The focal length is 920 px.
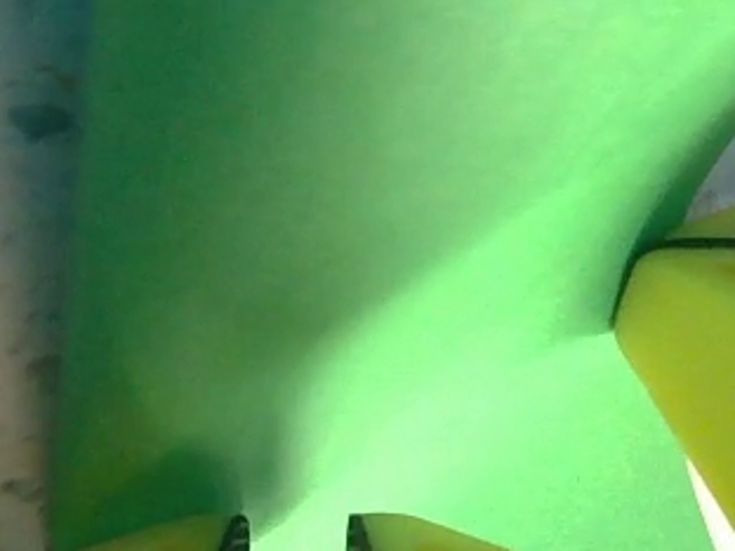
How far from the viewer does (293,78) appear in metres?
0.07

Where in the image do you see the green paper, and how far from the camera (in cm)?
(420,10), 7.7 cm

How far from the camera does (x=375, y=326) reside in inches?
3.69

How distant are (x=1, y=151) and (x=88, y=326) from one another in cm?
1.6

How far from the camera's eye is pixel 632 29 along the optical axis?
0.325 ft

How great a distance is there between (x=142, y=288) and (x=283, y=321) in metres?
0.02

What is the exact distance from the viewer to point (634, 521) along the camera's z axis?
174 millimetres

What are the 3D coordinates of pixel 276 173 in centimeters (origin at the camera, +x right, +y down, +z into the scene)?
(-0.7, -0.8, 7.4)

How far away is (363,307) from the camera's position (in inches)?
3.58

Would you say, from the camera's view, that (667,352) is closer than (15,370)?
No

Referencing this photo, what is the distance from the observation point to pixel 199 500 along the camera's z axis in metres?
0.09

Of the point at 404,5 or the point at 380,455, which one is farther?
the point at 380,455

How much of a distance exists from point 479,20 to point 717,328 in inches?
2.20

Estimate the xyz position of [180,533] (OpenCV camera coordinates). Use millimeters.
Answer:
(-17, 23, 82)

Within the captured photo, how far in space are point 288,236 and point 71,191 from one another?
0.068ft

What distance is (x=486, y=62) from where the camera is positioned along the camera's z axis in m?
0.09

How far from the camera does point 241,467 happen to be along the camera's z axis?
3.52 inches
